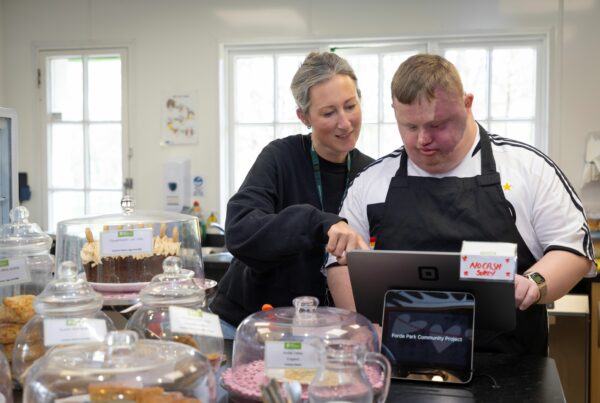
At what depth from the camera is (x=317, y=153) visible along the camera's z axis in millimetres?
2195

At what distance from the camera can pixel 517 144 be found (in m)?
1.84

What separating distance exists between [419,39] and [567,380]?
2176 mm

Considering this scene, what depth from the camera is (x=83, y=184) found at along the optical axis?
499cm

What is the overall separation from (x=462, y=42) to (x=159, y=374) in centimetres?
374

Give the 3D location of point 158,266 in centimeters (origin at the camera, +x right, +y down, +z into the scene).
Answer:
(-40, 18, 200)

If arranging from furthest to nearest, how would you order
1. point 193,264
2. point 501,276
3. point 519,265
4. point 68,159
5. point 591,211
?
1. point 68,159
2. point 591,211
3. point 193,264
4. point 519,265
5. point 501,276

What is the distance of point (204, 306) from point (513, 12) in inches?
133

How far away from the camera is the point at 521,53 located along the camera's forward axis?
4328 millimetres

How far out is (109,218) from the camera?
226cm

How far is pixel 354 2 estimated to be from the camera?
4.45 m

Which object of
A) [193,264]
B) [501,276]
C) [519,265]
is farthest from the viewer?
[193,264]

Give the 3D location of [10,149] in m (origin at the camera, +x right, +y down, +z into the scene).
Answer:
(-0.88, -0.16, 2.13)

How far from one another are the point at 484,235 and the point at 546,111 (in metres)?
2.78

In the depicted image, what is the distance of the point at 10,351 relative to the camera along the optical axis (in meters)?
1.46

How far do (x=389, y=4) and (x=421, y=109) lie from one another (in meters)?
2.82

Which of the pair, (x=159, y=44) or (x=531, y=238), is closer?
(x=531, y=238)

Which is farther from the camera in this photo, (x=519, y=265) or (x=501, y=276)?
(x=519, y=265)

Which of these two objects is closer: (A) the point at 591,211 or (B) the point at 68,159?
(A) the point at 591,211

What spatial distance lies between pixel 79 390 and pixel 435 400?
69 cm

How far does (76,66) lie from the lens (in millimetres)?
4938

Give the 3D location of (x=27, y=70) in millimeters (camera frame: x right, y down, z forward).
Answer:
(-1919, -923, 4961)

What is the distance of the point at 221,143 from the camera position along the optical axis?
15.3 ft
